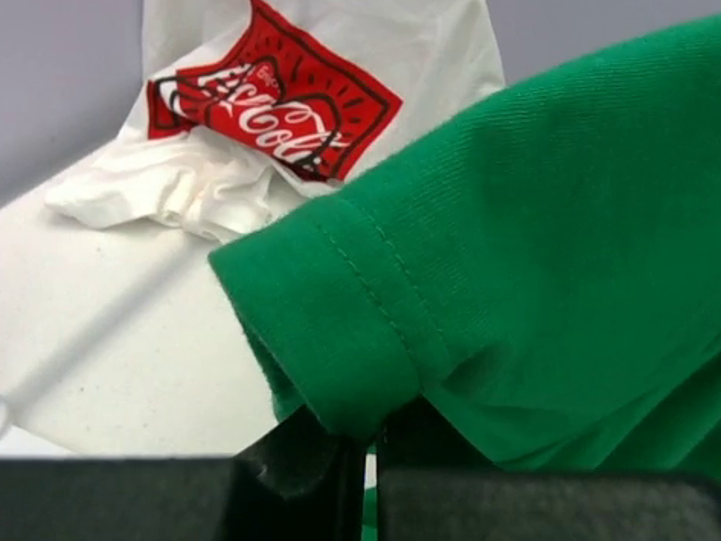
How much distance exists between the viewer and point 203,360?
531 mm

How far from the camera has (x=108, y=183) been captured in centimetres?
62.3

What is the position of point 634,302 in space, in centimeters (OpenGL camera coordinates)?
(6.7, -0.8, -14.1)

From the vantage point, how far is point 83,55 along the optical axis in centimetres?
70.4

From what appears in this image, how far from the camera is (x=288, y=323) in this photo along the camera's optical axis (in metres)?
0.09

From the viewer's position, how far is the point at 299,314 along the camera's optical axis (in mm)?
94

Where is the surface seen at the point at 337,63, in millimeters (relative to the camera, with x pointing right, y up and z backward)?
(-23, 219, -636)

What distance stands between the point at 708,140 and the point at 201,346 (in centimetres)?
48.1

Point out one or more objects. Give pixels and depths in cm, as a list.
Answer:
- white t-shirt [424,8]: 54.9 cm
- red panel [279,107]: 66.8 cm

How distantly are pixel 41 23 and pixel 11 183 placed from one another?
0.567 feet

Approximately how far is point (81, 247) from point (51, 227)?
4.5cm

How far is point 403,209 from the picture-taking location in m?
0.10

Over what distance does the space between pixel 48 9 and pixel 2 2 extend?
0.174ft

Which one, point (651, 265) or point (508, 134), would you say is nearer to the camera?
point (508, 134)

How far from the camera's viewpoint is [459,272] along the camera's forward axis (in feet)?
0.34

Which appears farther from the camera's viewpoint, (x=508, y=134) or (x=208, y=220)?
(x=208, y=220)

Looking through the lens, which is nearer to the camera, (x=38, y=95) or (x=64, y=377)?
(x=64, y=377)

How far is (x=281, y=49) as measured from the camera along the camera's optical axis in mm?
677
